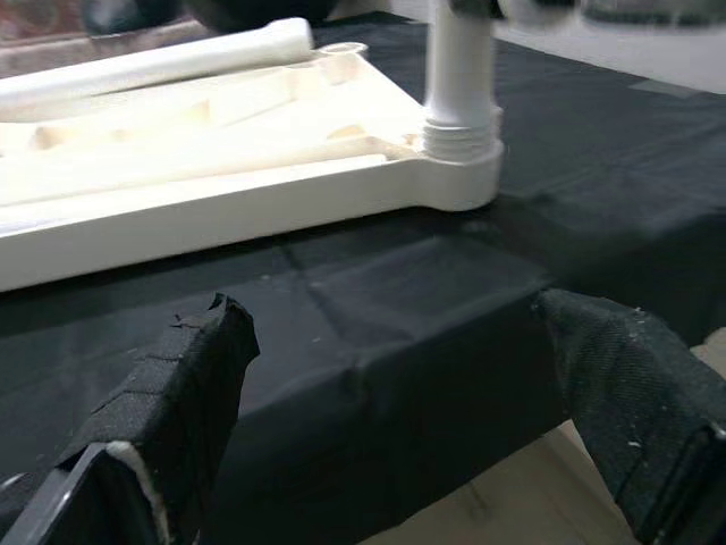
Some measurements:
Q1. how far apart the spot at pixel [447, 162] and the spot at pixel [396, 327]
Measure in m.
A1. About 0.112 metres.

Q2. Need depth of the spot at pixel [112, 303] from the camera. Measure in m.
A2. About 0.247 metres.

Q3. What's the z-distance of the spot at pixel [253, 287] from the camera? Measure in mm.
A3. About 248 millimetres.

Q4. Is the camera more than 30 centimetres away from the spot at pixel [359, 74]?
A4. Yes.

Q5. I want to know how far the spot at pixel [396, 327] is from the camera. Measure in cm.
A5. About 21.5 centimetres.

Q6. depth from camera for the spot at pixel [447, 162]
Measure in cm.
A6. About 27.2 centimetres.

